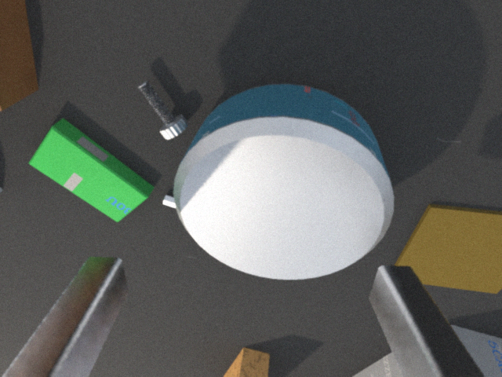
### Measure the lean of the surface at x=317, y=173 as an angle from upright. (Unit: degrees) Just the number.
90

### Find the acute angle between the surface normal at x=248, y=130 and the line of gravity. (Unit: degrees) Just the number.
45

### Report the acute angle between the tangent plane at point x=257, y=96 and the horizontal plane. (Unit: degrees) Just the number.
90

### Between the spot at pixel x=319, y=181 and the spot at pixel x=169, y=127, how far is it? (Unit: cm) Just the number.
6.5

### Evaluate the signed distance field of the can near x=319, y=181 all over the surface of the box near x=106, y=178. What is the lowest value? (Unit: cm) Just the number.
2.8

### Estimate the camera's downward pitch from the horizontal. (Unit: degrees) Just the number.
49

